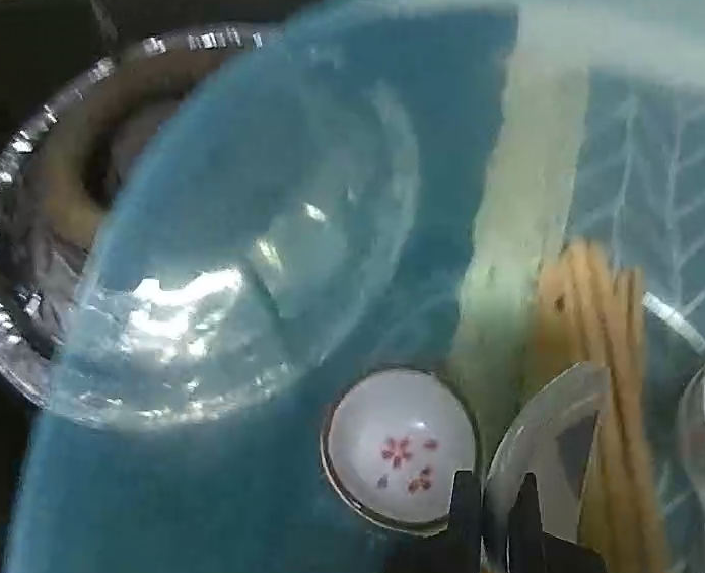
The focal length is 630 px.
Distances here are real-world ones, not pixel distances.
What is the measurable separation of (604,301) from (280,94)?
5.60 inches

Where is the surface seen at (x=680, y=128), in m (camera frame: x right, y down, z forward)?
(0.165, -0.086, 0.284)

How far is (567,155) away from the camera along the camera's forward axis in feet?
0.89

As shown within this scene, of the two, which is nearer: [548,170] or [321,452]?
[321,452]

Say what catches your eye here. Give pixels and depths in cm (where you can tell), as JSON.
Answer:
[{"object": "translucent blue tub", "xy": [141, 560]}, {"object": "clear glass bowl", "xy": [232, 277]}, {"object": "small flower-print spoon", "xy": [400, 447], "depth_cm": 18.4}]

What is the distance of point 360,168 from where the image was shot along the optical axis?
0.26 meters

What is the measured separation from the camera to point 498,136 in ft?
0.91

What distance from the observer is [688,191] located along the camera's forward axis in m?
0.27

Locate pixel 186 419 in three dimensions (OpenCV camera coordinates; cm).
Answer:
(-6.2, 4.6, 21.9)

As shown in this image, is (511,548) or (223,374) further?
(223,374)

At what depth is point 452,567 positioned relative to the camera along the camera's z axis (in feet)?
0.28

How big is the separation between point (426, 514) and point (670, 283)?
0.15 metres

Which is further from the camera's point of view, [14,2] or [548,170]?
[14,2]

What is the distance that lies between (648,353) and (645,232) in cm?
6.2

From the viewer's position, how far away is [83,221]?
0.24 m

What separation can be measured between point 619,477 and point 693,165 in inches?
6.94

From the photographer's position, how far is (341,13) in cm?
15.8

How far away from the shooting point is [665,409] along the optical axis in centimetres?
21.0
